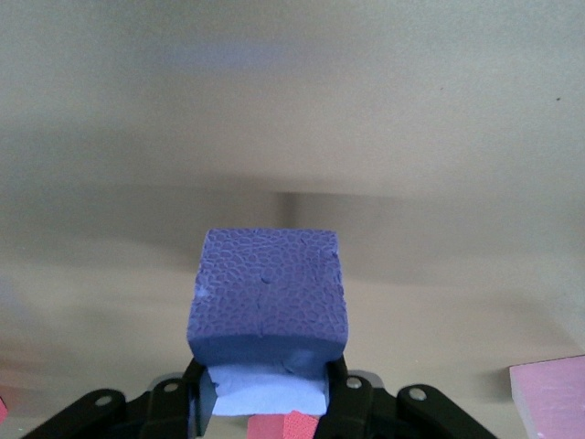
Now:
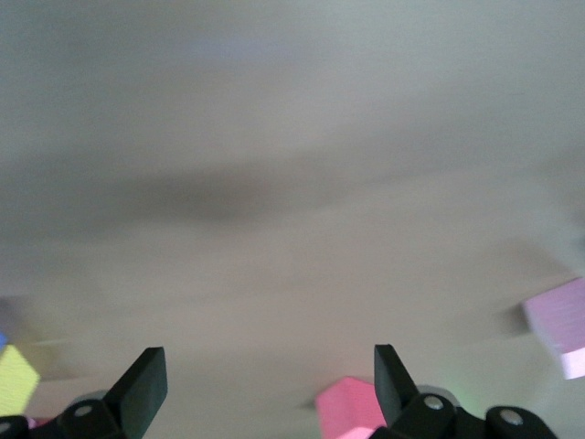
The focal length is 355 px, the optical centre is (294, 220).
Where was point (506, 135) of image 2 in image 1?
[527, 157]
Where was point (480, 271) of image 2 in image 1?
[462, 322]
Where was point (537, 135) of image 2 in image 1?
[571, 165]
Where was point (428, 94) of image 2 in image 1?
[425, 75]
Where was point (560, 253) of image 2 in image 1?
[568, 322]
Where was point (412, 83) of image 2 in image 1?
[404, 54]
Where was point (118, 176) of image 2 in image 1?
out of view
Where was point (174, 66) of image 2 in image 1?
out of view
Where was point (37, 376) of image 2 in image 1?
out of view
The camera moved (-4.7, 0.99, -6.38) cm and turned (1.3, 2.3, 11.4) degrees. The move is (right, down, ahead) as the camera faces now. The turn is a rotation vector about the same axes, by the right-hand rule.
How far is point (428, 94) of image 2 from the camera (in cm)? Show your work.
In image 1: (425, 75)
Lens distortion: small
Corrected for the turn = (425, 75) rotated by (-1.3, -2.3, -11.4) degrees = (378, 65)
Disparity in x = 378 - 428 = -50 px
Pixels from centre = 378 - 294 = 84 px
Depth = (focal length * move right - pixels from centre * move ahead) / disparity = (355 * (-4.7) - 84 * (-6.38)) / (-50) = (-1668.5 - (-535.92)) / (-50) = -1132.58 / (-50) = 22.7 cm
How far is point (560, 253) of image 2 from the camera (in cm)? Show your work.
In image 1: (568, 322)
Lens distortion: small
Corrected for the turn = (568, 322) rotated by (-1.3, -2.3, -11.4) degrees = (562, 274)
Disparity in y = 274 - 253 = 21 px
Pixels from centre = 274 - 220 = 54 px
Depth = (focal length * move down - pixels from centre * move ahead) / disparity = (355 * 0.99 - 54 * (-6.38)) / 21 = (351.45 - (-344.52)) / 21 = 695.97 / 21 = 33.1 cm
